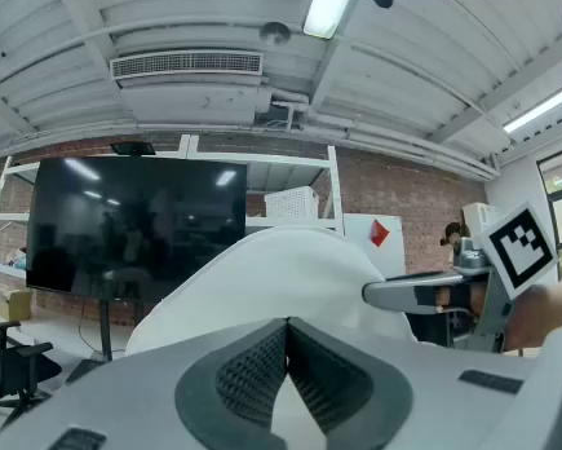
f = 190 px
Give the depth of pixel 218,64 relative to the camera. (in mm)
1179 millimeters
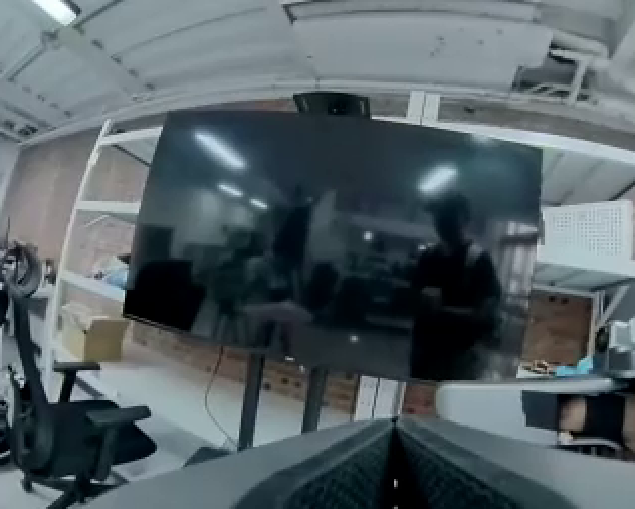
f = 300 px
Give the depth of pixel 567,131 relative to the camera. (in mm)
1339 millimeters
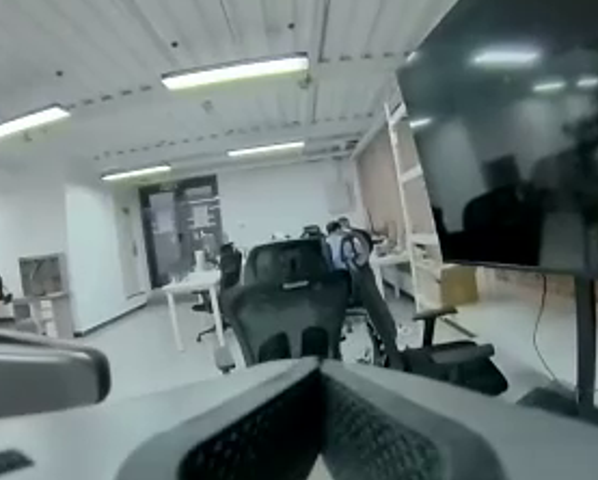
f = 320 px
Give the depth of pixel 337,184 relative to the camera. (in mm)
4353 millimeters
